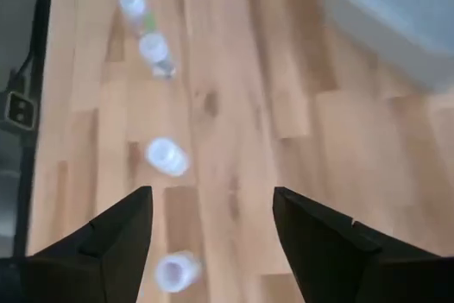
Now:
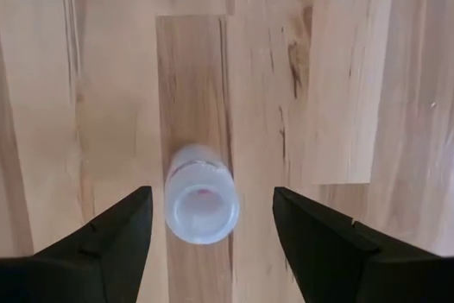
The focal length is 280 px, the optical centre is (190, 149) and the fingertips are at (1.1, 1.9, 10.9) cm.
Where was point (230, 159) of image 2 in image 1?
[203, 258]
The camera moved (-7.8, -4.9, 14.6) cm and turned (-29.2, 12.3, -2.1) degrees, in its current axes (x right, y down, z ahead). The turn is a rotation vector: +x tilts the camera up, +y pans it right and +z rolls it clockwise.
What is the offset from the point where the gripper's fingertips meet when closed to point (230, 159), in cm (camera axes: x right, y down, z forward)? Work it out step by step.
In image 1: (203, 258)
Lens distortion: small
With the camera's turn undone = (203, 258) rotated by (29.2, -12.3, 2.1) degrees = (141, 109)
Shift in x = 141 - 230 = -89 px
Pixels from centre = 141 - 190 = -49 px
Depth = (focal length * move right - pixels from centre * move ahead) / shift = (280 * (-7.8) - (-49) * 14.6) / (-89) = (-2184 - (-715.4)) / (-89) = -1468.6 / (-89) = 16.5 cm
Right of the camera = (x - centre x) * depth / focal length = (230 - 190) * 16.5 / 280 = 2.4 cm
Down from the camera = (y - centre y) * depth / focal length = (159 - 149) * 16.5 / 280 = 0.6 cm
From the fingertips = (right, down, depth) - fingertips = (2.4, 0.6, 16.5) - (1.1, 1.9, 10.9) = (1.3, -1.3, 5.6) cm
Would the fingertips close on that exact spot? no
